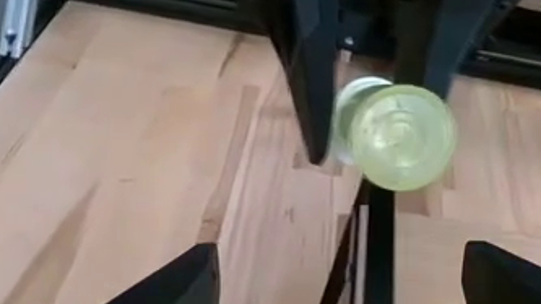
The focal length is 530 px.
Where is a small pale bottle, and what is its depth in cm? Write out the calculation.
Pixel: (392, 117)
Edge pixels: (380, 185), (405, 84)
Size in pixels = sqrt((405 - 380)**2 + (185 - 84)**2) = 104 px
True size ~ 2.0 cm
Depth = focal length * true size / size in pixels = 530 * 2.0 / 104 = 10.2 cm
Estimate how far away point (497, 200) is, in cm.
46.3
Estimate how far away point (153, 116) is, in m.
0.47
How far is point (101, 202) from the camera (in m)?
0.41
